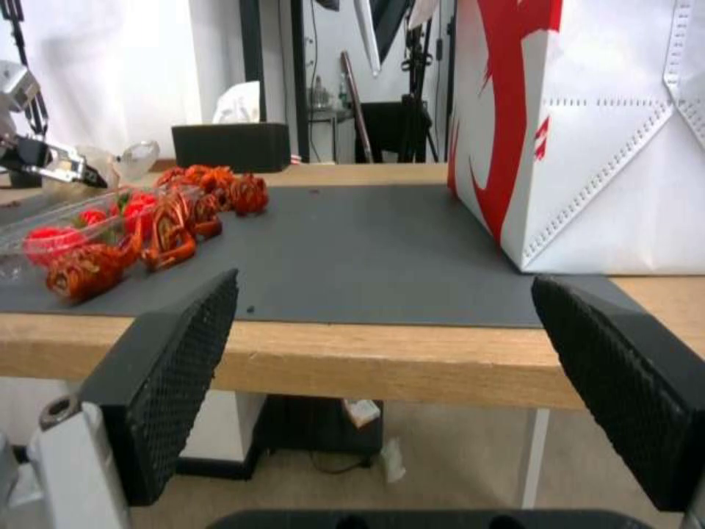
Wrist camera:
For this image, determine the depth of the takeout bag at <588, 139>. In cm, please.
That's 25.0cm.
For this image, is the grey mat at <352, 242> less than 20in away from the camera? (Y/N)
Y
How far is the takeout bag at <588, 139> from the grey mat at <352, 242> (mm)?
Approximately 203mm.
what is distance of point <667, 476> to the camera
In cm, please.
7.1cm.
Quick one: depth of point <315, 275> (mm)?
Depth: 294mm.
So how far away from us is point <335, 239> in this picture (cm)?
36.7cm.
